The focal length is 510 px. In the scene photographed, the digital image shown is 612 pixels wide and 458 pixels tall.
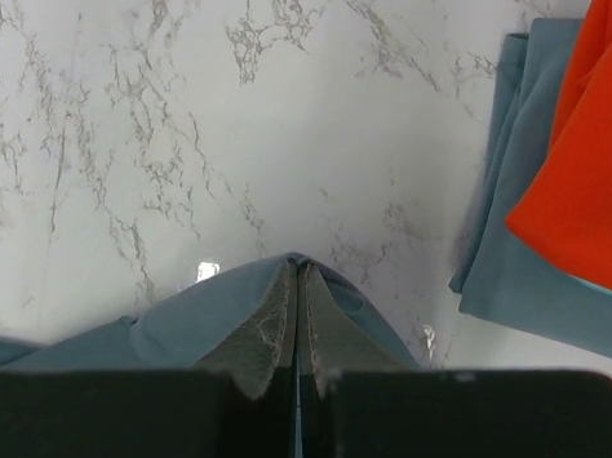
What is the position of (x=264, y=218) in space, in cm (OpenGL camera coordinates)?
(-3.1, 0.8, -37.9)

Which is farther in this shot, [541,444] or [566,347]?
[566,347]

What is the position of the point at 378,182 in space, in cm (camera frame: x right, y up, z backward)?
(5.3, 3.4, -36.3)

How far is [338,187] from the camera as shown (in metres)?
0.369

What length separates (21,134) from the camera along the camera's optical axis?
41.8 centimetres

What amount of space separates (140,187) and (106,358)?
13.4 centimetres

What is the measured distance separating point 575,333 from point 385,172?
15.8 centimetres

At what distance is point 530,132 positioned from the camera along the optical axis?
0.299 meters

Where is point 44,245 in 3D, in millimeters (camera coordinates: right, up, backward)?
(-215, -14, -413)

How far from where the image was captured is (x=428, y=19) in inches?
14.05

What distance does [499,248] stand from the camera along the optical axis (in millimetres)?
300

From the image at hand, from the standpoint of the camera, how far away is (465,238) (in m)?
0.352

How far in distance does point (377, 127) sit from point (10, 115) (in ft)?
1.011

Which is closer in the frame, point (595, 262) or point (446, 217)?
point (595, 262)

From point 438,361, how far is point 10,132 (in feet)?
1.277

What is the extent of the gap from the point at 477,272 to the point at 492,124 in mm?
112

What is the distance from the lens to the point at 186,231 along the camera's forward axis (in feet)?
1.280

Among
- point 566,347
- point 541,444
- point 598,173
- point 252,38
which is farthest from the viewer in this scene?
point 252,38

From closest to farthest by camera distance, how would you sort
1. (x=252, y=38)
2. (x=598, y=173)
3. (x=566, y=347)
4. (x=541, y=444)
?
1. (x=541, y=444)
2. (x=598, y=173)
3. (x=566, y=347)
4. (x=252, y=38)

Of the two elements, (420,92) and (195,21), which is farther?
(195,21)

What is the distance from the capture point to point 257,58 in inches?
14.98

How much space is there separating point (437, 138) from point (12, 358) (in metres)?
0.376

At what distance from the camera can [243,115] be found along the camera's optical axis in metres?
0.382
